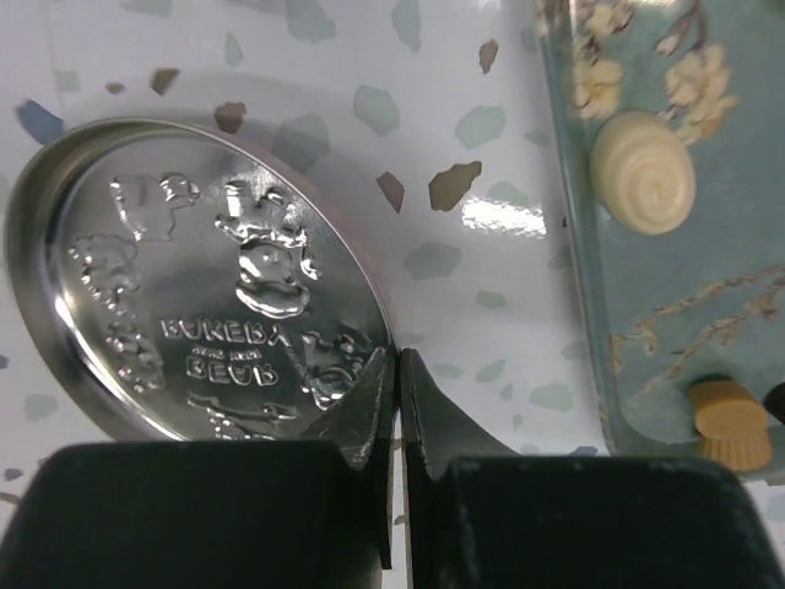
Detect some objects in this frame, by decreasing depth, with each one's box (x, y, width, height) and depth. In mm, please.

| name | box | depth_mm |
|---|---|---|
| orange plastic object | [689, 380, 84, 91] | 180 |
| green floral tray | [537, 0, 248, 454] | 171 |
| cream round object | [590, 112, 105, 122] | 135 |

